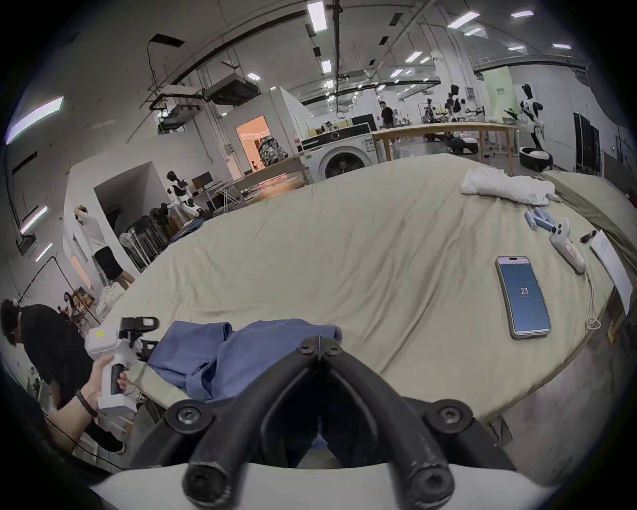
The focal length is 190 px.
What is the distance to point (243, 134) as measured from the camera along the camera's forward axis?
556.9 centimetres

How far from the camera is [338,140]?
1.361 metres

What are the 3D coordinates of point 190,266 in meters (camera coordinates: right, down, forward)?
(-0.509, 0.046, 0.641)

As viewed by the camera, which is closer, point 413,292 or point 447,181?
point 413,292

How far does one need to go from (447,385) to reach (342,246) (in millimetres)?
342

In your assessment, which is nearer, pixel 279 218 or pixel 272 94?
pixel 279 218

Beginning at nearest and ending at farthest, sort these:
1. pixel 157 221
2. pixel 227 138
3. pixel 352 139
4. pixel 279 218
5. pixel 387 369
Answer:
pixel 387 369, pixel 279 218, pixel 352 139, pixel 157 221, pixel 227 138

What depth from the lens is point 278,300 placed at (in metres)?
0.356

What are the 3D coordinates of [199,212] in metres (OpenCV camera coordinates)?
(-2.563, -0.935, 3.500)

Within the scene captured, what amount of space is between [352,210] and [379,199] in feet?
0.334

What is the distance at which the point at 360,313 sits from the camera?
273mm

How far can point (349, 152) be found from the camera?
4.649 feet

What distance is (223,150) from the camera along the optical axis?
5.178 meters

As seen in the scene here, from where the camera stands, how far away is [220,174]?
549.9 cm

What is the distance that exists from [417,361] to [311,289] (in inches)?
8.74

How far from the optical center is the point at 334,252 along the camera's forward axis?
42.1cm

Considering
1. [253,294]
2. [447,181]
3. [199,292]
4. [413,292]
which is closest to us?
[413,292]

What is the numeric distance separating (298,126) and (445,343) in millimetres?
7332

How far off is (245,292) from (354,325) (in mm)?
266

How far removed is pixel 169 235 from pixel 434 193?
5649 millimetres

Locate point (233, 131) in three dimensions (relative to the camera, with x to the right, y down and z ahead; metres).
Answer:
(-3.015, -4.374, 5.295)

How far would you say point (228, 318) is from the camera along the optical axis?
0.353m

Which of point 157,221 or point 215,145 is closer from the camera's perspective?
point 157,221
